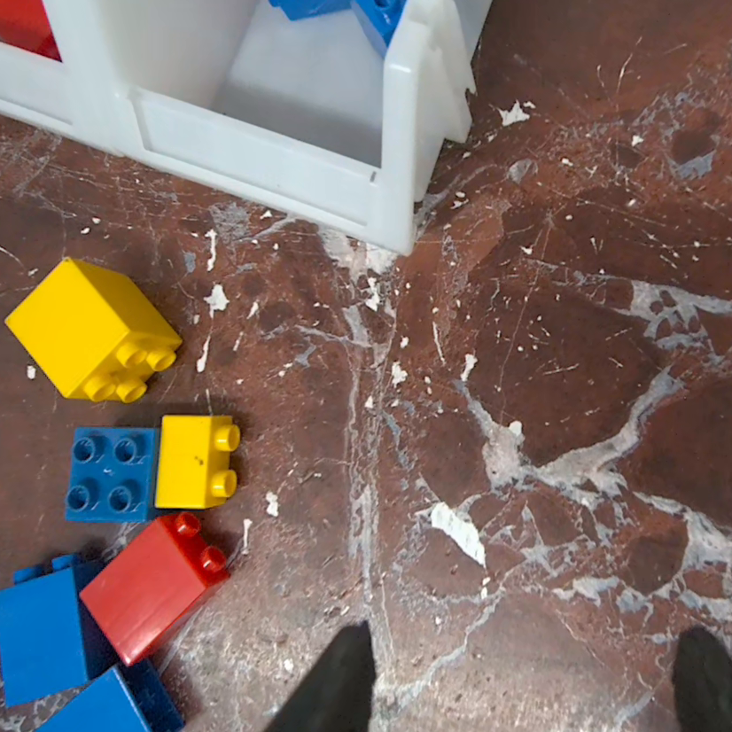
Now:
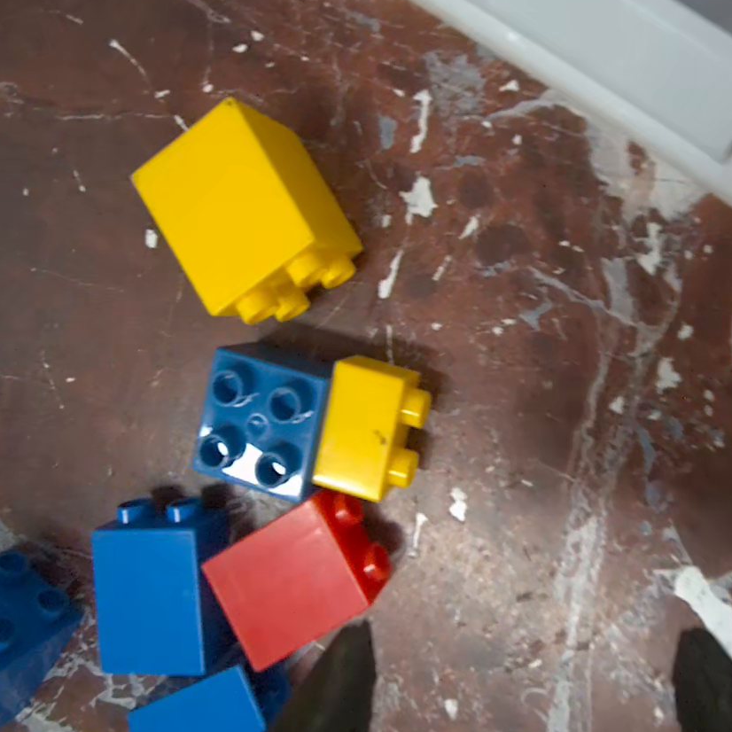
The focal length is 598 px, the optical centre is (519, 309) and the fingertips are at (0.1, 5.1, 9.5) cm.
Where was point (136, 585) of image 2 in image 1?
[29, 625]
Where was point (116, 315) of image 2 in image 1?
[8, 434]
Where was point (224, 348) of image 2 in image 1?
[82, 426]
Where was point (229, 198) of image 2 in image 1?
[69, 318]
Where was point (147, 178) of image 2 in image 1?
[15, 319]
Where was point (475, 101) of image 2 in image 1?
[245, 229]
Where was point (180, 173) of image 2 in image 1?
[36, 311]
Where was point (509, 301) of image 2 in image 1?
[286, 352]
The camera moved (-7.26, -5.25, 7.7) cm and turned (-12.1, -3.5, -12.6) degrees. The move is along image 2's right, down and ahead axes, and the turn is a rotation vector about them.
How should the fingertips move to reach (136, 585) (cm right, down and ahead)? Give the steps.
Same point in image 1: (29, 625)
Lens distortion: small
With the camera's turn undone = (29, 625) rotated by (12.1, 3.5, 12.6) degrees = (78, 373)
Parallax in y = 373 - 585 = -212 px
Pixels from centre = 373 - 309 = 64 px
Depth = (focal length × move down - pixels from centre × move ahead) / parallax = (598 × (-5.25) - 64 × 7.7) / (-212) = (-3139.5 - 492.8) / (-212) = -3632.3 / (-212) = 17.1 cm
Right of the camera ≈ -11.0 cm
Down from the camera ≈ 7.4 cm
From the fingertips = (right, down, depth) - fingertips = (-11.0, 7.4, 17.1) - (0.1, 5.1, 9.5) = (-11.1, 2.3, 7.6) cm
Would the fingertips close on that exact spot? no
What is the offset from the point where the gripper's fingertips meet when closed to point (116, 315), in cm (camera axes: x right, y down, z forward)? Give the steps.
Same point in image 1: (8, 434)
Lens distortion: small, but non-square pixels can throw off triangulation
Depth by eye ≈ 18.2 cm
Right of the camera = (x - centre x) × depth / focal length = (116 - 519) × 18.2 / 598 = -12.3 cm
Down from the camera = (y - centre y) × depth / focal length = (315 - 309) × 18.2 / 598 = 0.2 cm
From the fingertips = (right, down, depth) - fingertips = (-12.3, 0.2, 18.2) - (0.1, 5.1, 9.5) = (-12.4, -4.9, 8.7) cm
Would the fingertips close on that exact spot? no
